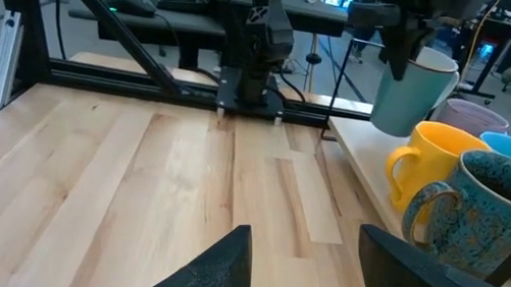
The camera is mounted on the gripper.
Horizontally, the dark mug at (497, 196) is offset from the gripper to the right.
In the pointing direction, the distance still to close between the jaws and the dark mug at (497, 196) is 13.8 cm.
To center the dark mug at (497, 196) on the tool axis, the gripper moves 15.9 cm right and 4.6 cm down.
